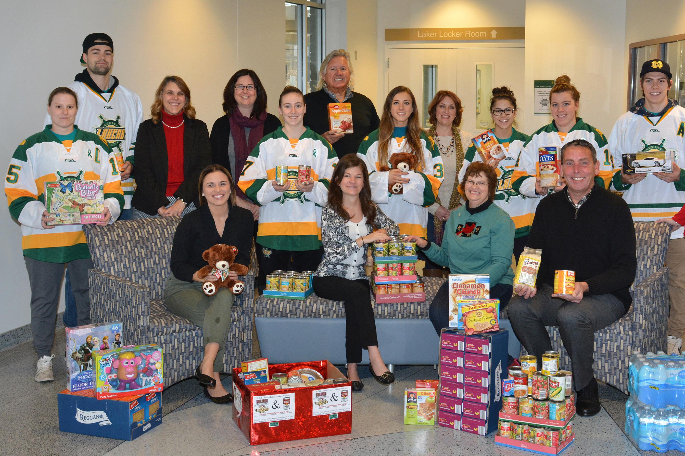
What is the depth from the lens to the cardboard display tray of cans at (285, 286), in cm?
387.9
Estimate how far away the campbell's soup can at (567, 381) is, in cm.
304.3
